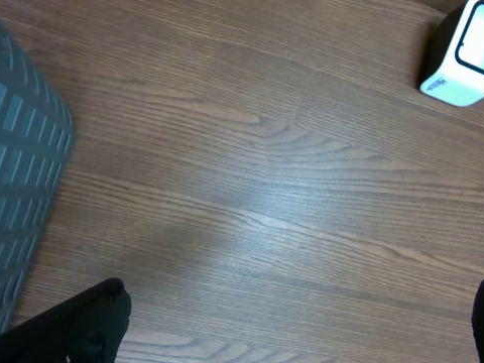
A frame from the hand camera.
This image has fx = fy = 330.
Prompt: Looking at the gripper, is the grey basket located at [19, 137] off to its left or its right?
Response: left

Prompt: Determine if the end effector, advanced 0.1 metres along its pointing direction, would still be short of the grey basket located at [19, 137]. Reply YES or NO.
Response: YES

